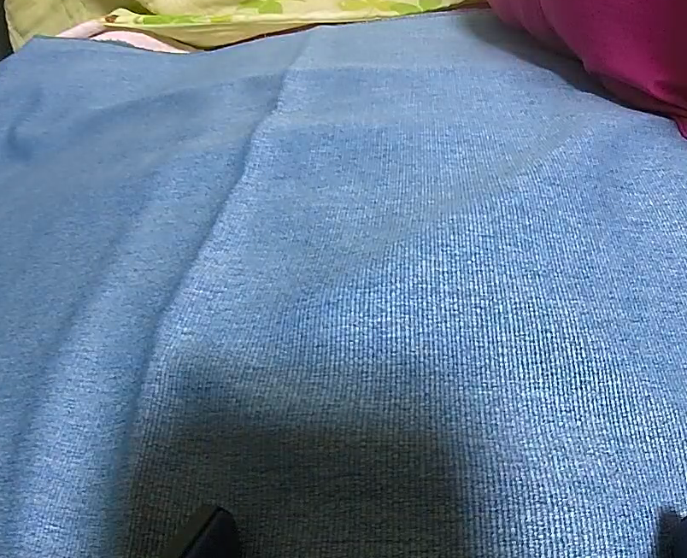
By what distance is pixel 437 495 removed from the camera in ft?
0.346

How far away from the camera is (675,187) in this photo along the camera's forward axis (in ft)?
0.581

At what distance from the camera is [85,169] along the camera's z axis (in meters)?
0.314

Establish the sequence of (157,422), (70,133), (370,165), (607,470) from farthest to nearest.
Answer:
(70,133) > (370,165) > (157,422) > (607,470)

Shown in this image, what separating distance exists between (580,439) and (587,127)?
6.68 inches

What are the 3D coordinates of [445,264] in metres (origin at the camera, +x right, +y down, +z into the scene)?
(0.031, -0.005, 0.160)

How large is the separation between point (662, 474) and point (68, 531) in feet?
0.490

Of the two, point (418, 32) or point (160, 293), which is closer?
point (160, 293)

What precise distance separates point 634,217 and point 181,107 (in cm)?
30.2

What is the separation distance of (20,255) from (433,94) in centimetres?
24.0

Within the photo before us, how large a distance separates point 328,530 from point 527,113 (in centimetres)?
21.7

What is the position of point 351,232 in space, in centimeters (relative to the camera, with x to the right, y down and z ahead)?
(0.3, -1.6, 18.1)

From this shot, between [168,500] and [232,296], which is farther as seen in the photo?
[232,296]

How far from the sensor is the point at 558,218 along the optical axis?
0.170m

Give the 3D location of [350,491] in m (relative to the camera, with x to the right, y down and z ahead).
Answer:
(0.001, 0.047, 0.110)

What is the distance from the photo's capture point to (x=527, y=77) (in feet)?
0.946

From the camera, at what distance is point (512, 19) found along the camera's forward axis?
37.9 centimetres

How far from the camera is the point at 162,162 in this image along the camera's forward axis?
275 millimetres

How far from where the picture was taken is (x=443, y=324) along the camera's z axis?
0.463 ft

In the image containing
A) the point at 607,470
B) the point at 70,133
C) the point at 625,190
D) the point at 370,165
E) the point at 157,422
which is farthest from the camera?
the point at 70,133

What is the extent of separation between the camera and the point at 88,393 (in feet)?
0.494

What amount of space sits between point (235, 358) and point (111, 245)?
113 millimetres

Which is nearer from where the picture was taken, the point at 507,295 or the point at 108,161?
the point at 507,295
